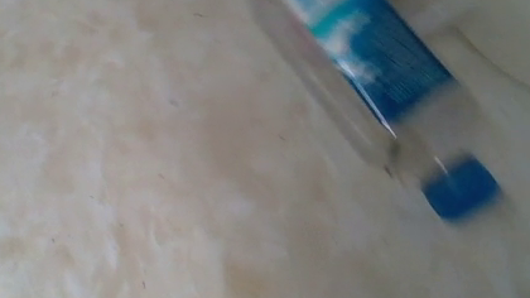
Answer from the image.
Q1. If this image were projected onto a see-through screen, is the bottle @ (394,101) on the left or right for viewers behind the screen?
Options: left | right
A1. left

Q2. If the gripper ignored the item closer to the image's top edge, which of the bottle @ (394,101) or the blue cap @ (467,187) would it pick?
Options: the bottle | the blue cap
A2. the blue cap

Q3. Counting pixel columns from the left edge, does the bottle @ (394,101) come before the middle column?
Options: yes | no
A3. no

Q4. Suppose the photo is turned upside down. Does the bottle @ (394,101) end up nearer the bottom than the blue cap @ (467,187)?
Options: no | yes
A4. yes

